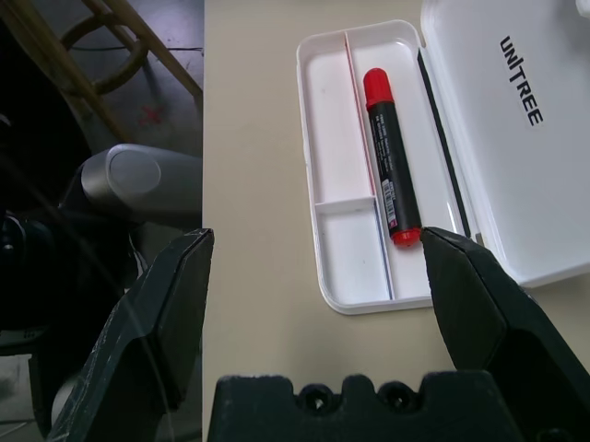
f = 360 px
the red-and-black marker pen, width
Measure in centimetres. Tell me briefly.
Maybe 1.6 centimeters.

